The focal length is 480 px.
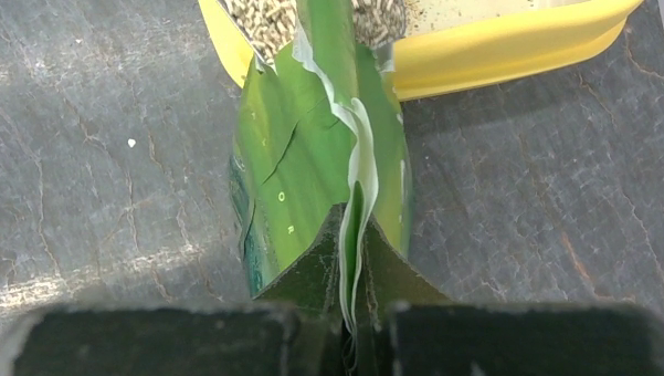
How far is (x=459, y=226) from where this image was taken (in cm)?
46.2

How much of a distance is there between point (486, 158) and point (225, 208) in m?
0.254

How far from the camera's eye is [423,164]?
455 millimetres

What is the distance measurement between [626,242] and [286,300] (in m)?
0.514

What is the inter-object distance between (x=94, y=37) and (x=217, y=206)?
0.596 ft

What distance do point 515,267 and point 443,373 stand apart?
47.7 centimetres

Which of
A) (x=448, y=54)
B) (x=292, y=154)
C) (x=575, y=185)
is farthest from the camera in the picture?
(x=575, y=185)

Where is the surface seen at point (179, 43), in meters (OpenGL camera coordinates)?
(-0.136, 0.129, -0.426)

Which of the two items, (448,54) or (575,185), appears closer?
(448,54)

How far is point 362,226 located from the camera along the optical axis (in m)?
0.120

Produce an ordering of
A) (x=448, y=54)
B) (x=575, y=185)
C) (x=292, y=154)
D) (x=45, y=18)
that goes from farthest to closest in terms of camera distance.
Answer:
(x=575, y=185)
(x=45, y=18)
(x=448, y=54)
(x=292, y=154)

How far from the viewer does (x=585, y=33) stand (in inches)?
13.65

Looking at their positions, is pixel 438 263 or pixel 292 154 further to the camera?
pixel 438 263

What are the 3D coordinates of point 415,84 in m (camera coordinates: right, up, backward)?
(0.065, 0.080, -0.361)

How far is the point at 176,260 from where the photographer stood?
0.431m

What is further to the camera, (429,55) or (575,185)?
(575,185)

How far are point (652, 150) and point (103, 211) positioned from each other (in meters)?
0.546

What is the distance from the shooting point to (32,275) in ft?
1.371

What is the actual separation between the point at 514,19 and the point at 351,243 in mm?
266

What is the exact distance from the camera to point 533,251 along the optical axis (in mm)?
472

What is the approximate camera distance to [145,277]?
0.429 metres

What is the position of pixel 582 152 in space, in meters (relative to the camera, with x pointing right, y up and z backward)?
(0.260, 0.037, -0.476)

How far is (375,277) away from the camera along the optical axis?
9.1cm
